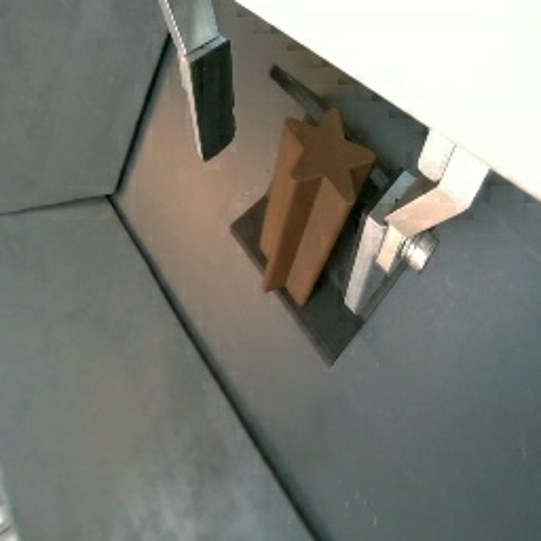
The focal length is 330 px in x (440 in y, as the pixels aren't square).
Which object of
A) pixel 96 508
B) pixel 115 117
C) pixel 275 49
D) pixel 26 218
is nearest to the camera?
pixel 275 49

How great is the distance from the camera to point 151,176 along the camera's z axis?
379 millimetres

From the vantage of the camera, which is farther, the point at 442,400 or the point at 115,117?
the point at 115,117

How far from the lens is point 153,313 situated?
369mm

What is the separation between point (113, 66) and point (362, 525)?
1.359 ft

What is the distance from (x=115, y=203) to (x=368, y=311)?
0.328m

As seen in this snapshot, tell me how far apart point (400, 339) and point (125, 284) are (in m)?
0.295

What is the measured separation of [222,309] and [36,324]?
0.693ft

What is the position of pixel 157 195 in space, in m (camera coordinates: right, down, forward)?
(-0.122, -0.064, 0.377)

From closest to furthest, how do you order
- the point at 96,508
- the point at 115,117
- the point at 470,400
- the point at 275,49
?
1. the point at 470,400
2. the point at 275,49
3. the point at 96,508
4. the point at 115,117

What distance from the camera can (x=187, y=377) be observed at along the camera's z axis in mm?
346

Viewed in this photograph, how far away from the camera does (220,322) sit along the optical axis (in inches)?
13.63

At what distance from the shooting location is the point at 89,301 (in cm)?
37.3

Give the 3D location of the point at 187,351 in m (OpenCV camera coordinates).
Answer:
(-0.083, 0.066, 0.355)

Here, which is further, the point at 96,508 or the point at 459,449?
the point at 96,508

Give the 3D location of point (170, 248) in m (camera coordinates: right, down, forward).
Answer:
(-0.107, -0.019, 0.374)

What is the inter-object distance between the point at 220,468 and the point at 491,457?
0.225 metres

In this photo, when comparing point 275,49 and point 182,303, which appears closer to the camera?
point 275,49

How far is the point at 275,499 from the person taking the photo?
0.309 metres

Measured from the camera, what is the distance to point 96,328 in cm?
36.2

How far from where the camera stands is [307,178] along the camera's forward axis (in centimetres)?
17.2

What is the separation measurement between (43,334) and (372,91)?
37.7 cm

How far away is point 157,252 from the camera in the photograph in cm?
38.6
